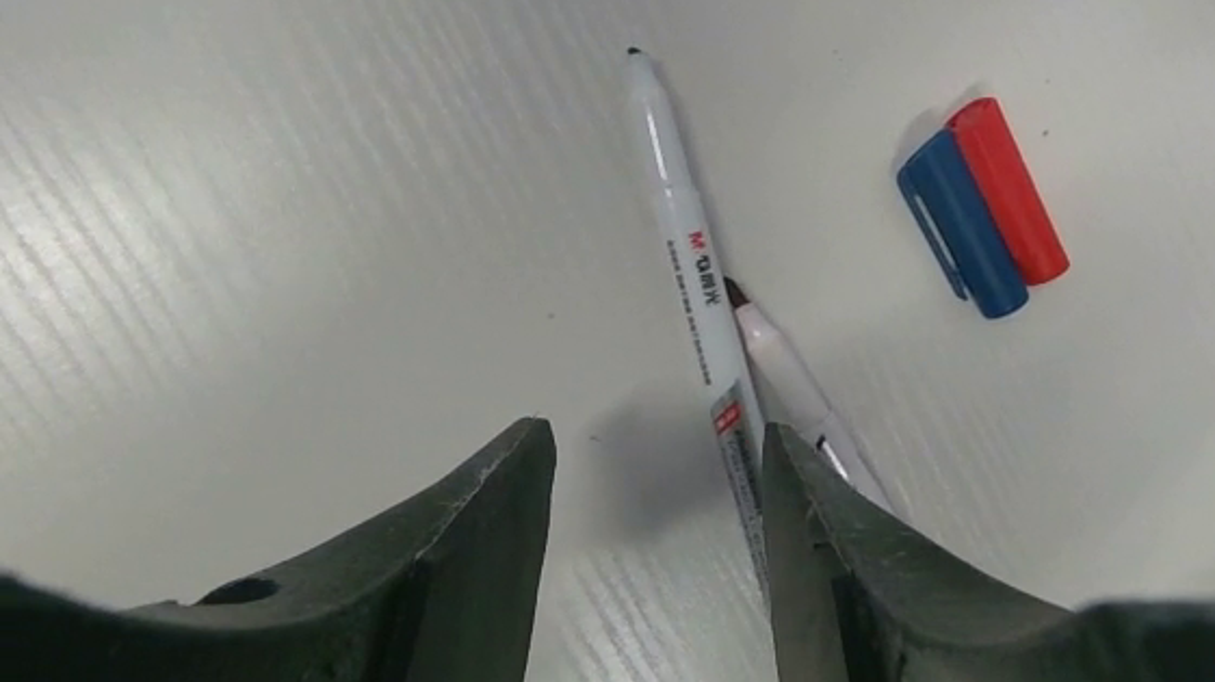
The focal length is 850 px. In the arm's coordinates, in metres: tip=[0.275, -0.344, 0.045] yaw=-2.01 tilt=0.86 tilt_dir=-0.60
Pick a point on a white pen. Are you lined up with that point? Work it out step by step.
White pen: pixel (733, 412)
Where the gripper would land if lowered vertically: (671, 425)
Error right in the picture: about 0.013 m
Error up in the picture: about 0.003 m
Picture right, in the arm's axes = (cos(yaw), sin(yaw)) = (cos(-2.01), sin(-2.01)) = (-0.425, -0.905)
Picture up, in the arm's axes = (-sin(yaw), cos(yaw)) = (0.905, -0.425)
Move = error right * picture right + error up * picture up = 0.013 * (-0.425, -0.905) + 0.003 * (0.905, -0.425) = (-0.003, -0.013) m
New position = tip + move = (0.275, -0.344) + (-0.003, -0.013) = (0.272, -0.357) m
Length of the move = sqrt((-0.003)^2 + (-0.013)^2) = 0.013 m
Lined up (within 0.02 m)? 0.013 < 0.02, so yes
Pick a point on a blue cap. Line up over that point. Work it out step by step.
Blue cap: pixel (936, 182)
Where the gripper would land if lowered vertically: (671, 425)
Error right in the picture: about 0.055 m
Error up in the picture: about 0.051 m
Picture right, in the arm's axes = (cos(yaw), sin(yaw)) = (cos(-2.01), sin(-2.01)) = (-0.425, -0.905)
Picture up, in the arm's axes = (-sin(yaw), cos(yaw)) = (0.905, -0.425)
Move = error right * picture right + error up * picture up = 0.055 * (-0.425, -0.905) + 0.051 * (0.905, -0.425) = (0.023, -0.071) m
New position = tip + move = (0.275, -0.344) + (0.023, -0.071) = (0.298, -0.415) m
Length of the move = sqrt(0.023^2 + (-0.071)^2) = 0.075 m
Lined up already (within 0.02 m)? 0.075 >= 0.02, so no
